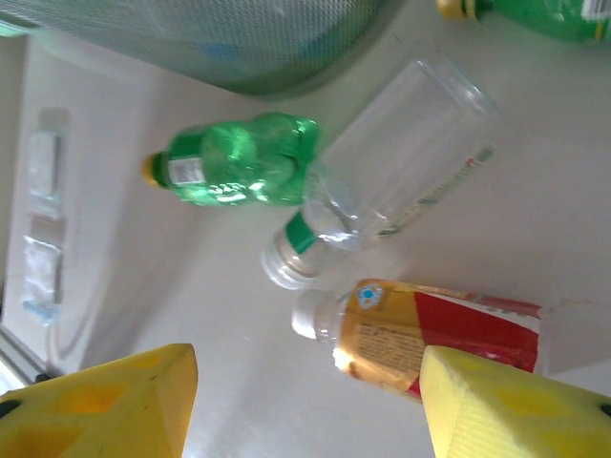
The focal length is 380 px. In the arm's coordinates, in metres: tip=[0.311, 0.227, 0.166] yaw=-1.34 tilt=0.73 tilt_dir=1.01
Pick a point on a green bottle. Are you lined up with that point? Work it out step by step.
Green bottle: pixel (234, 162)
Going straight down, the gripper lands at: (423, 302)
Error right in the image: about -0.119 m
Error up in the image: about 0.079 m
Image right, in the arm's axes = (cos(yaw), sin(yaw)) = (cos(-1.34), sin(-1.34)) = (0.229, -0.973)
Image up, in the arm's axes = (-sin(yaw), cos(yaw)) = (0.973, 0.229)
Move = error right * image right + error up * image up = -0.119 * (0.229, -0.973) + 0.079 * (0.973, 0.229) = (0.050, 0.134) m
Target = tip + move = (0.311, 0.227) + (0.050, 0.134) = (0.361, 0.361) m
Length of the move = sqrt(0.050^2 + 0.134^2) = 0.143 m
Lined up (within 0.02 m)? 0.143 >= 0.02, so no
